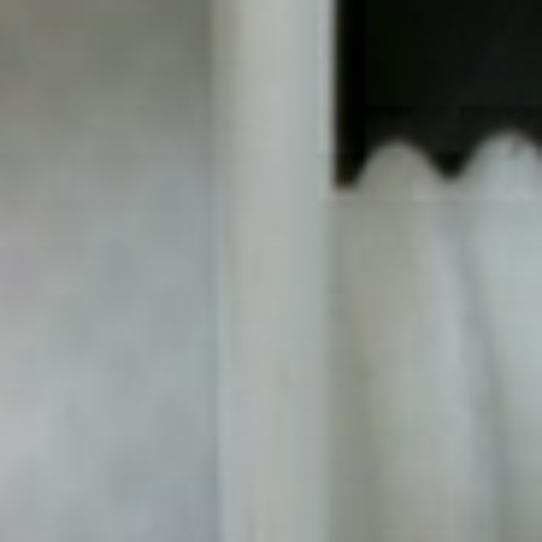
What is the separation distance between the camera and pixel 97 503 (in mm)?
113

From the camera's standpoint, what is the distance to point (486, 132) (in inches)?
4.27

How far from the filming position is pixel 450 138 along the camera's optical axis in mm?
108

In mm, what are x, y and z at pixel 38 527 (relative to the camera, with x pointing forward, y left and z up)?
(112, 29, -18)

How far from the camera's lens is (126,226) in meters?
0.108

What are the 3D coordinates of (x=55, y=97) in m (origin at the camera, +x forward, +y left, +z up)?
(0.105, 0.024, 0.011)

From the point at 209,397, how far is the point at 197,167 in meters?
0.016

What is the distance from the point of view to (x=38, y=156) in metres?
0.106

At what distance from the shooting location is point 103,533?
0.113m

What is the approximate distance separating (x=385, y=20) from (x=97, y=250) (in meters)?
0.036

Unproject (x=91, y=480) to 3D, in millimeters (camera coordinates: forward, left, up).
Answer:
(112, 22, -14)

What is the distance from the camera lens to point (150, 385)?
0.366 ft

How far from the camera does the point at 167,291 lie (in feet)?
0.361

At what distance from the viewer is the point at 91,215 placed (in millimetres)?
108
